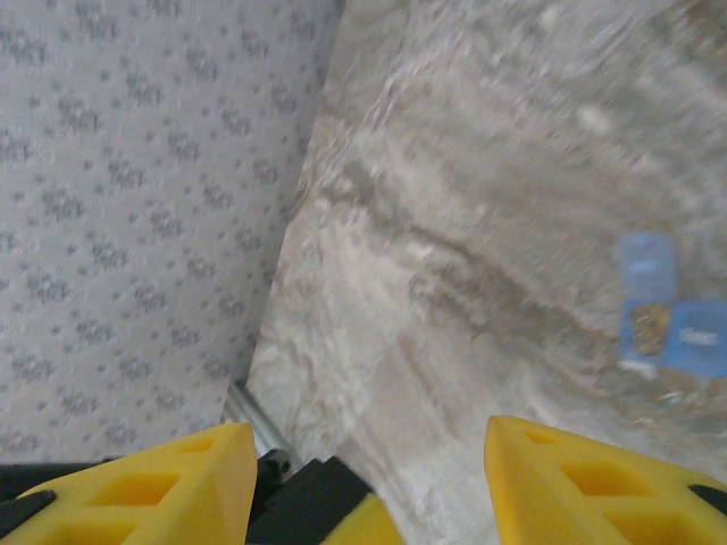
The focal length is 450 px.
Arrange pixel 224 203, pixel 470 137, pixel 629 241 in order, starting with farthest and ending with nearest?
pixel 224 203 > pixel 470 137 > pixel 629 241

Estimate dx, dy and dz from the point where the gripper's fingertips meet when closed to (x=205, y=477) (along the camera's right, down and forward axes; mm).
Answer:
(-26, -4, -25)

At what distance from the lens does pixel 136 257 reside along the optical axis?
64.1 centimetres

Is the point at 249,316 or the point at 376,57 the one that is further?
the point at 249,316

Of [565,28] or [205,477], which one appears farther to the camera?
[565,28]

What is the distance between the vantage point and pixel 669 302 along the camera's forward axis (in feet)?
0.902

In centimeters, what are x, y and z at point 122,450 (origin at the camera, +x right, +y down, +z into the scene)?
(-39.0, 28.5, 70.6)

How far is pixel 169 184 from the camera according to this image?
2.100ft

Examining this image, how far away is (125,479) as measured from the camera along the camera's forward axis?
7.1 cm

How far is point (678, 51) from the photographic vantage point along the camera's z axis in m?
0.293

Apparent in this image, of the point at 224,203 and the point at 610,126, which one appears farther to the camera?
the point at 224,203

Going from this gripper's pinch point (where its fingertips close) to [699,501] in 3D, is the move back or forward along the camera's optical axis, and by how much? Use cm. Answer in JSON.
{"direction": "back", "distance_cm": 3.5}

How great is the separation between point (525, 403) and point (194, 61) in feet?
1.977

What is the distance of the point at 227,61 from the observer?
2.097 ft

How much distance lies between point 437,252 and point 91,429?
600 mm

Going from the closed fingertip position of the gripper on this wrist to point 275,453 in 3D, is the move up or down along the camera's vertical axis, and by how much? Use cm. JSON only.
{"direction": "down", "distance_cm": 5.5}

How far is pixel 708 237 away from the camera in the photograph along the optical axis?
267 mm

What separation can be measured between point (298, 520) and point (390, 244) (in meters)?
0.357

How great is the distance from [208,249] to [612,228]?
1.878 feet

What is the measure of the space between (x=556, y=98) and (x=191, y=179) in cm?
50.9

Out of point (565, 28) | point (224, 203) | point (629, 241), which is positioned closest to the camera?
point (629, 241)

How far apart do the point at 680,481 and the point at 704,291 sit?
0.844 feet

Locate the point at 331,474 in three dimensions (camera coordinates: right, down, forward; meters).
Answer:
(-0.015, 0.087, 0.191)

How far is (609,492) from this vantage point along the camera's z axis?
0.072 meters

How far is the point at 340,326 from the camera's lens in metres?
0.549

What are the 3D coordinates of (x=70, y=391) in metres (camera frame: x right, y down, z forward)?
(-0.428, 0.172, 0.639)

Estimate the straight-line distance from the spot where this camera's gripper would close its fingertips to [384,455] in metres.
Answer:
0.398
